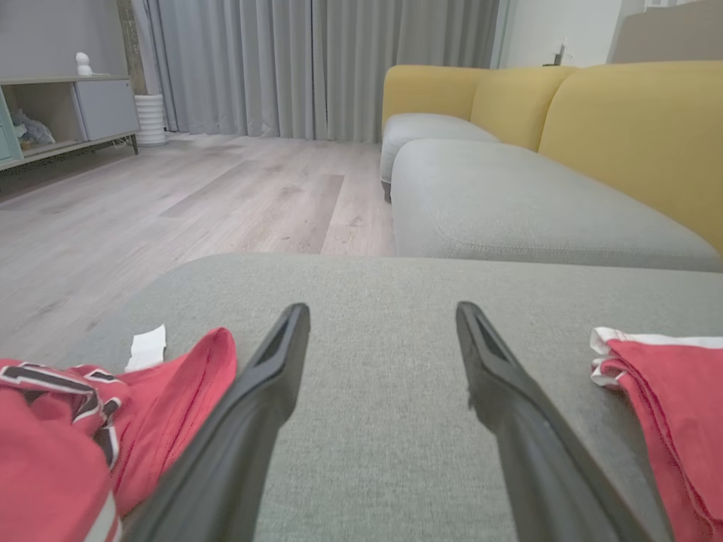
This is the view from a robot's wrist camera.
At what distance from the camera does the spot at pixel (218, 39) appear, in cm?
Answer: Estimated at 334.4 centimetres.
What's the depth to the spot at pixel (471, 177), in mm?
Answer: The spot at pixel (471, 177) sits about 892 millimetres away.
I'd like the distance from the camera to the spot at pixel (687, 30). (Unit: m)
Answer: The depth is 1.134 metres.
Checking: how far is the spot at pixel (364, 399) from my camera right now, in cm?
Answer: The camera is 24.2 centimetres from the spot at pixel (364, 399).
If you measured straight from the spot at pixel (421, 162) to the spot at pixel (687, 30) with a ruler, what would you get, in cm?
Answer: About 101.5 centimetres.
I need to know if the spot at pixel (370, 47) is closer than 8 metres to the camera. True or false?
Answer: True
